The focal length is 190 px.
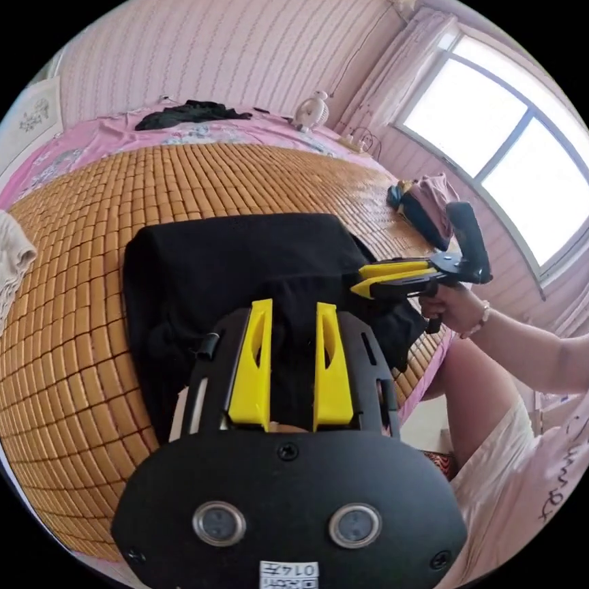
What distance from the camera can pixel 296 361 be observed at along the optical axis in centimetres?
22.4

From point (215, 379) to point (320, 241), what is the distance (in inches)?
12.52

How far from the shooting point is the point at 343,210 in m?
0.522

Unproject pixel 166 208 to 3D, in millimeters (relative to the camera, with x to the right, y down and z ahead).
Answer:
(-235, -160, 289)

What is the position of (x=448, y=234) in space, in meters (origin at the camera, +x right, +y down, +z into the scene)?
(0.611, -0.245, 0.596)

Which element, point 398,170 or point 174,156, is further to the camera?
point 398,170

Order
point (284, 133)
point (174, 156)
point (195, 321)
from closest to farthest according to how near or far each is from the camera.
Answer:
1. point (195, 321)
2. point (174, 156)
3. point (284, 133)

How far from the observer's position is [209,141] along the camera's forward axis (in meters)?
0.530

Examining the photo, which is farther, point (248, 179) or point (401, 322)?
point (248, 179)

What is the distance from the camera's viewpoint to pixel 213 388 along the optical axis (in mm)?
66

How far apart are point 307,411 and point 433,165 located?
2.217 m

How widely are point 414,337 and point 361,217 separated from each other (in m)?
0.386

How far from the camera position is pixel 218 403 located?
0.061m

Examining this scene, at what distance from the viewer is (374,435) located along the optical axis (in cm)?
4.7

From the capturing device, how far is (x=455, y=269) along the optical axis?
0.198 metres

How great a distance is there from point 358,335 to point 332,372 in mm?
28

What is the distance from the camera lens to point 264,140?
0.673 meters

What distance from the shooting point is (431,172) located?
1.356m

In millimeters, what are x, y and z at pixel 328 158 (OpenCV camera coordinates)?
(169, -675, 810)

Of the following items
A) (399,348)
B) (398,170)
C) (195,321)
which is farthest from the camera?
(398,170)

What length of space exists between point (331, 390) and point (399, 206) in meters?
0.851

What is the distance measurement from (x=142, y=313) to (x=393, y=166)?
7.606ft

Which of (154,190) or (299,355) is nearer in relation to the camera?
(299,355)
